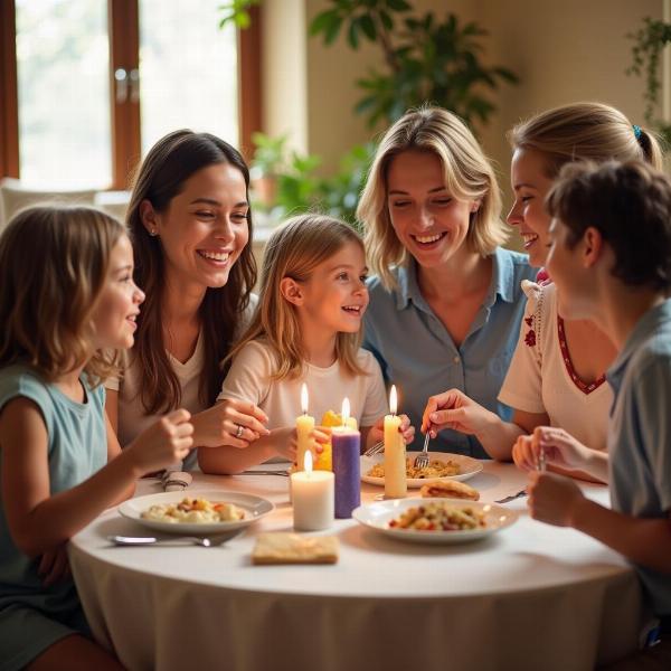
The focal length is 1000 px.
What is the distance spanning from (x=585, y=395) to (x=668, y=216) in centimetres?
64

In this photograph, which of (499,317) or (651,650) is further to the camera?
(499,317)

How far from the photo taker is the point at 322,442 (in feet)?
6.72

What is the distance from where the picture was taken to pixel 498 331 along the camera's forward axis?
9.34 feet

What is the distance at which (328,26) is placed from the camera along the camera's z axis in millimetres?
5559

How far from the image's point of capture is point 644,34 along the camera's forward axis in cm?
429

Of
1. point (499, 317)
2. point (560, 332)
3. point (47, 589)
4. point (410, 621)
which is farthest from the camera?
point (499, 317)

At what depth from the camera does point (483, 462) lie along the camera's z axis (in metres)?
2.37

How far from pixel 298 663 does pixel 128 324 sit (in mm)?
798

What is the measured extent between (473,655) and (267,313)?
1361 mm

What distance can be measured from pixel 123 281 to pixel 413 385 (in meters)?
1.13

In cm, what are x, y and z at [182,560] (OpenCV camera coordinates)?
(-24, 36, 161)

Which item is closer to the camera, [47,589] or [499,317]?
[47,589]

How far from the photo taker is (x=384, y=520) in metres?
1.78

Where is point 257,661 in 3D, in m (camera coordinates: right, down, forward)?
(-0.12, 0.49, 1.50)

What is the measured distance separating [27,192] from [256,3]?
201cm

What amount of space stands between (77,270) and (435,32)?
4387mm

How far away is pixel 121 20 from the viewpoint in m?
6.18

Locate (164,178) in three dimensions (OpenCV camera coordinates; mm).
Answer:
(-443, -408, 2607)

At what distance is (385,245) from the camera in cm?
295

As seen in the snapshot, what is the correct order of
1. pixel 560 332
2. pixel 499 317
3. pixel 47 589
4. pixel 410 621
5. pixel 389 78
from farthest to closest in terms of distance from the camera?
pixel 389 78, pixel 499 317, pixel 560 332, pixel 47 589, pixel 410 621

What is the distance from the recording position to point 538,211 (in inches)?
93.3

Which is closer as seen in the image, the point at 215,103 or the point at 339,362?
the point at 339,362
